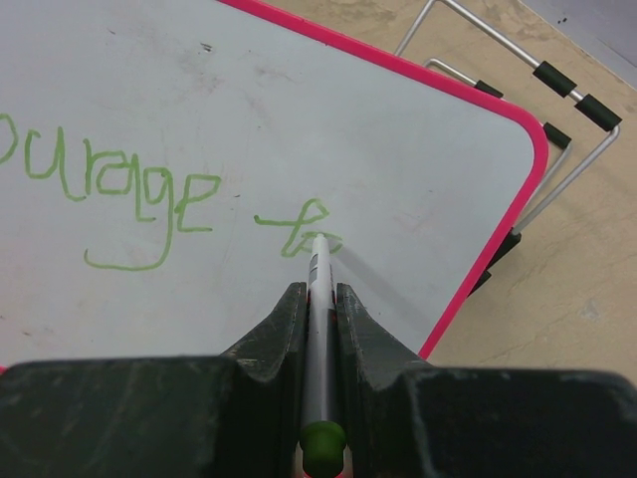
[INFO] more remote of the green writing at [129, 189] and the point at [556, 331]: point at [556, 331]
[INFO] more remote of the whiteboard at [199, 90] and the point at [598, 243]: point at [598, 243]
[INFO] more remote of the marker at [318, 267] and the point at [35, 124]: point at [35, 124]
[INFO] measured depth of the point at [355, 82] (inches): 6.7
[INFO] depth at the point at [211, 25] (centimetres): 16.6
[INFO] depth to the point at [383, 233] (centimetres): 19.9
